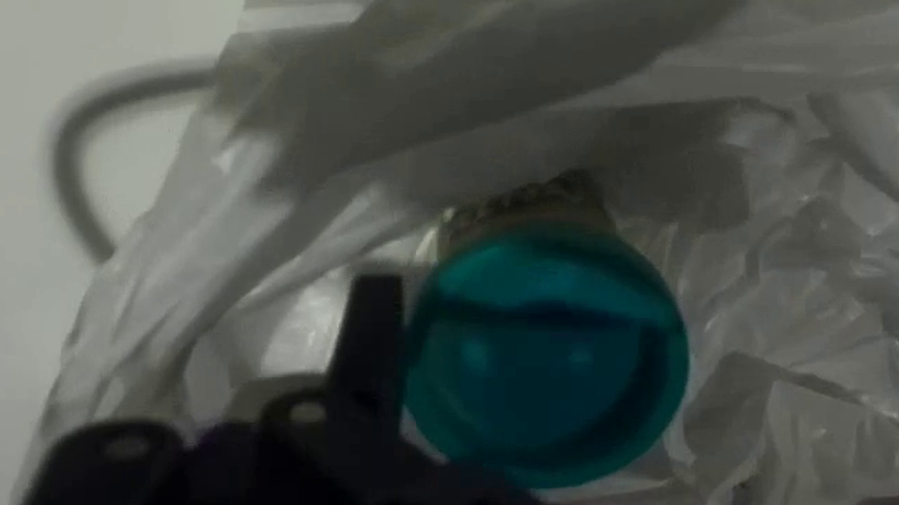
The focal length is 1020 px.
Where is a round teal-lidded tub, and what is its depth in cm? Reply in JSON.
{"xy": [545, 360], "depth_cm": 17.9}
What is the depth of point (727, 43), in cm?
15.6
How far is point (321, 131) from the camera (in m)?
0.155
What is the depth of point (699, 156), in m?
0.215
